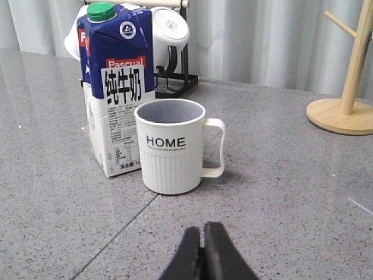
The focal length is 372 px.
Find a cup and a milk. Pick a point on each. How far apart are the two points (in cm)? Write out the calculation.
Cup: pixel (172, 149), depth ≈ 41.9 cm
Milk: pixel (115, 92), depth ≈ 43.6 cm
Difference in the image plane ≈ 9.5 cm
Depth difference = 43.6 - 41.9 = 1.7 cm
Straight-line distance = sqrt(difference in the image plane^2 + depth difference^2) = sqrt(9.5^2 + 1.7^2) = 9.7 cm
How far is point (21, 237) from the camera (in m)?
0.390
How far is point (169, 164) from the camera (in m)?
0.429
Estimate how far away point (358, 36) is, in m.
0.583
